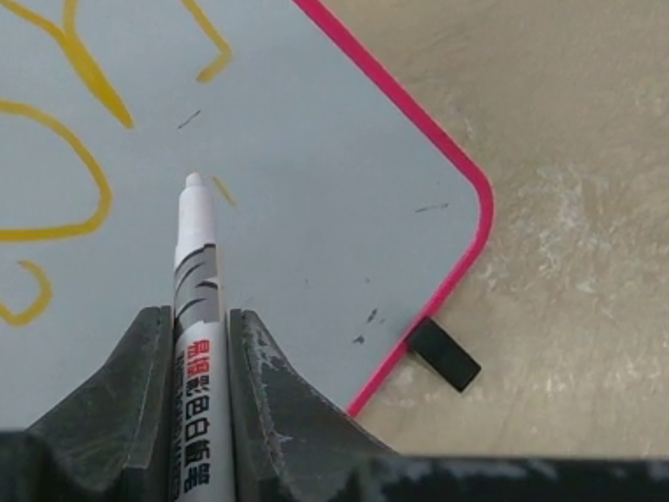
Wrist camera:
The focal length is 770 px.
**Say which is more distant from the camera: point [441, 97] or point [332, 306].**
That's point [441, 97].

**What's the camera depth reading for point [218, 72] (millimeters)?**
Depth: 213 mm.

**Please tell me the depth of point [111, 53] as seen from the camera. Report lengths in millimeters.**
The depth is 195 mm.

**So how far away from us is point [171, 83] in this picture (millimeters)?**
207 mm from the camera.

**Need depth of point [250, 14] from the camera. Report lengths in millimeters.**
I'd estimate 212 mm.

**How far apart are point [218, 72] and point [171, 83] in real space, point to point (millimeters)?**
Approximately 14 mm.

